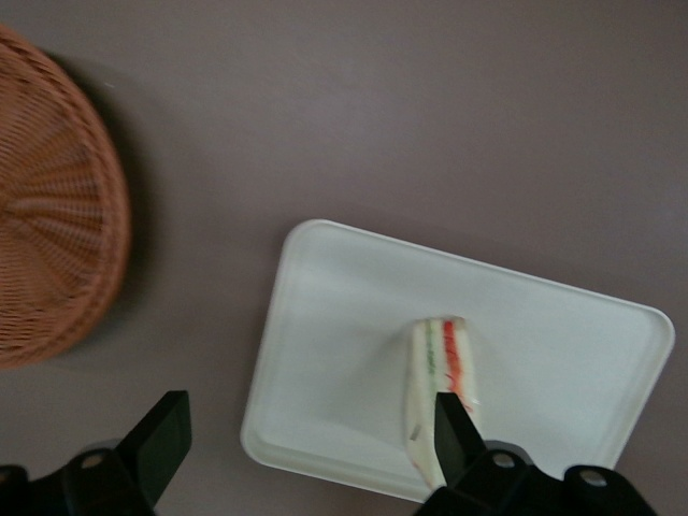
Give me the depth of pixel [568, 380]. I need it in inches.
Approximately 16.1 in.
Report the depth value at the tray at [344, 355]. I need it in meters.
Approximately 0.411 m.
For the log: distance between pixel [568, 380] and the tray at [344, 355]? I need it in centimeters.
Estimated: 22.3 cm.
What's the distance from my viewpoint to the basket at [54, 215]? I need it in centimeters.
Around 37.3 cm.
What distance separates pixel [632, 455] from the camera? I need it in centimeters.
Its depth is about 42.8 cm.
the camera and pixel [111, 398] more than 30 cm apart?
yes
